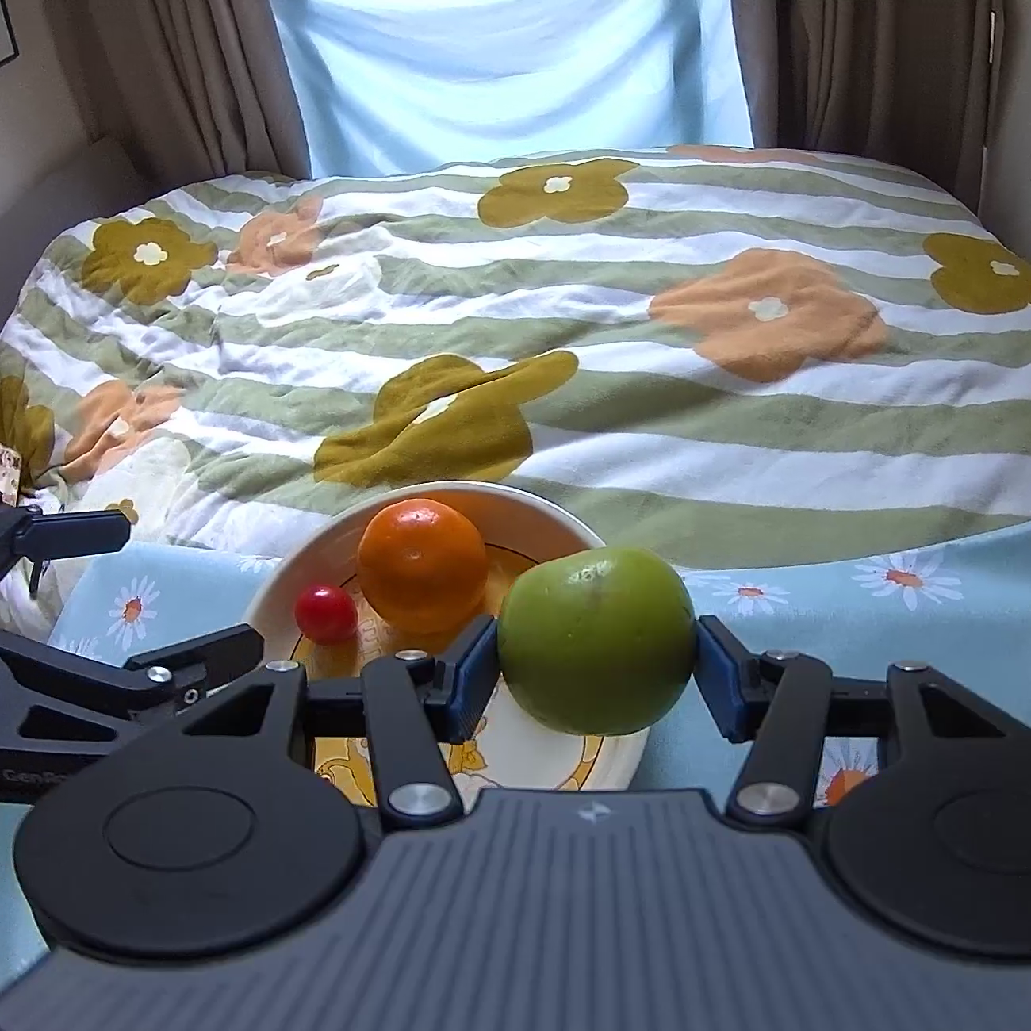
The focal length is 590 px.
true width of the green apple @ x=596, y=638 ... 4.3 cm
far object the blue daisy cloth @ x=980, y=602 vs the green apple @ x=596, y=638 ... the blue daisy cloth
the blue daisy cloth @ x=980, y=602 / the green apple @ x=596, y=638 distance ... 24.1 cm
